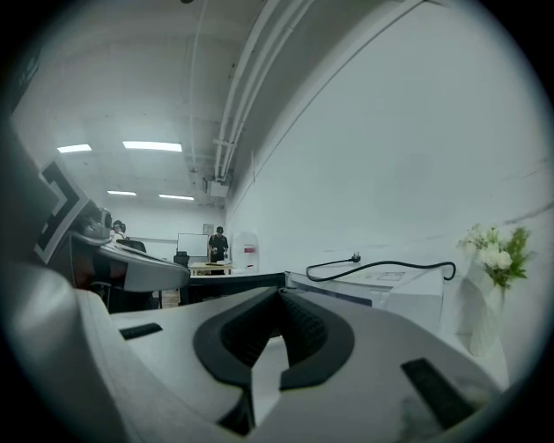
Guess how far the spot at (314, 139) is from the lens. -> I'd estimate 2.7 feet.
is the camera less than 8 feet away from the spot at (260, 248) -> yes
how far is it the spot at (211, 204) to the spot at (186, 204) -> ~4.1 feet
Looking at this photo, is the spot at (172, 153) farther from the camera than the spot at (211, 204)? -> no
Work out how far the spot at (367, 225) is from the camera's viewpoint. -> Close to 1.7 feet.
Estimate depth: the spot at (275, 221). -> That's 4.4 feet.
